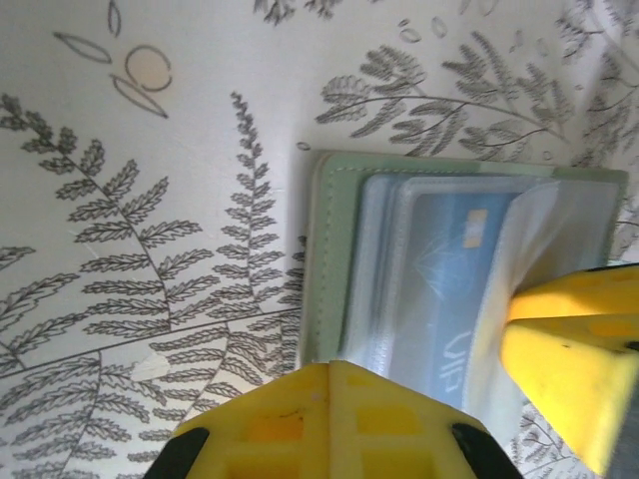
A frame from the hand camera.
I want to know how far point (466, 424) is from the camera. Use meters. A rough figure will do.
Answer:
0.06
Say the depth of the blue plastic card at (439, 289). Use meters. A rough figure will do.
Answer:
0.11
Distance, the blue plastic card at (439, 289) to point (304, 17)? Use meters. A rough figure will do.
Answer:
0.08
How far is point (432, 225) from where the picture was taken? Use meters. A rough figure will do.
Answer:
0.10
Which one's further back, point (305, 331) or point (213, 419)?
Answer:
point (305, 331)
